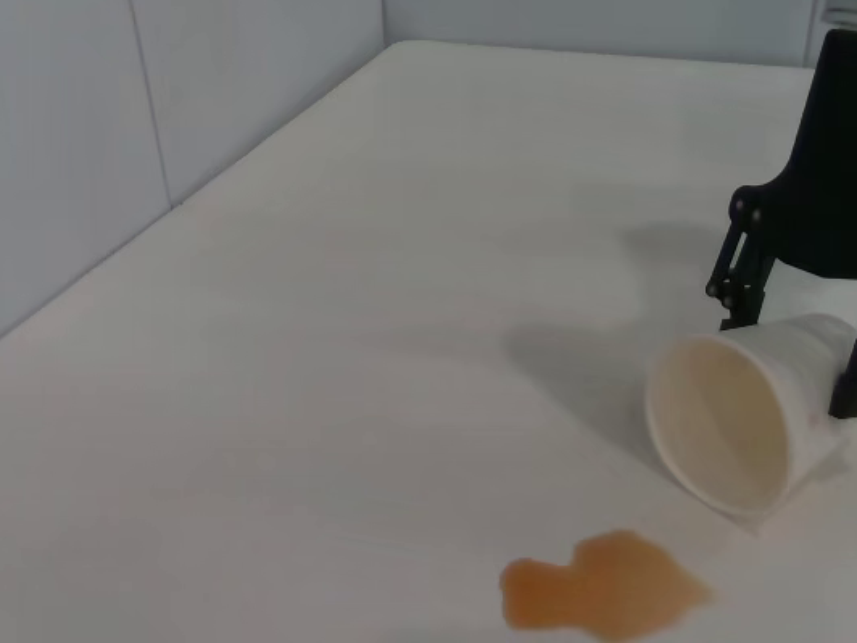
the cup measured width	3.0 inches
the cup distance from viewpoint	16.6 inches
